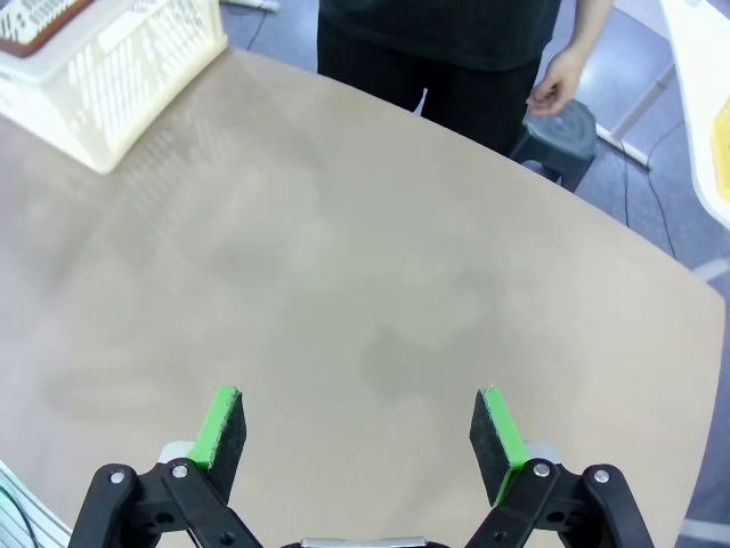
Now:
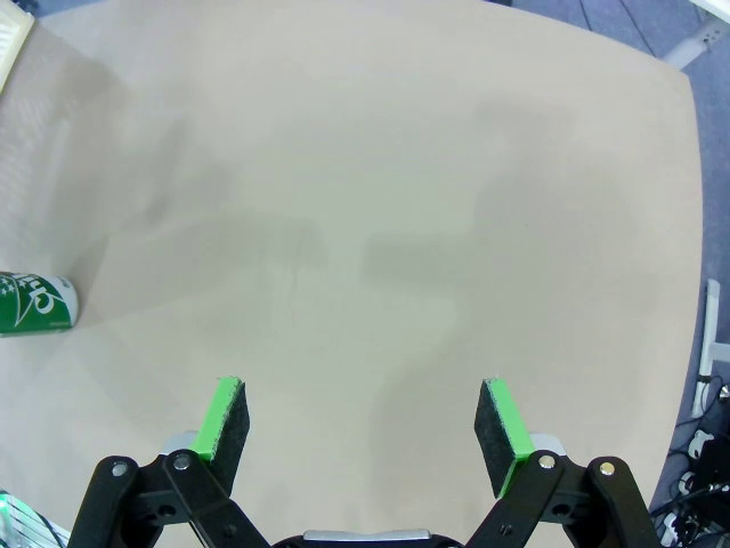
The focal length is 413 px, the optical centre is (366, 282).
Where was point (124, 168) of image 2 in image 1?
[318, 245]
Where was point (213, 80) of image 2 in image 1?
[417, 206]
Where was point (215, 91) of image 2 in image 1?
[417, 217]
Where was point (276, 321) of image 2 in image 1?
[429, 424]
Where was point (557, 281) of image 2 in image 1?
[619, 437]
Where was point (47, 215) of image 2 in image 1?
[211, 248]
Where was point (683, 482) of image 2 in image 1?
out of view
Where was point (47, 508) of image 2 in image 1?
hidden
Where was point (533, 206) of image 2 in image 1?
[616, 381]
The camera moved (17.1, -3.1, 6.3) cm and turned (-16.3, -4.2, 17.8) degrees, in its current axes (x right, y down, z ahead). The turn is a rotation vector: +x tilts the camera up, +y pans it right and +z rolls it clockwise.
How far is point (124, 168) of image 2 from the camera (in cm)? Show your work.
In image 1: (318, 245)
Lens distortion: too large to triangulate
Depth ≈ 31.6 cm
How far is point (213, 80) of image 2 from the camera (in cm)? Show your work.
In image 1: (417, 206)
Lens distortion: too large to triangulate
Depth ≈ 31.5 cm
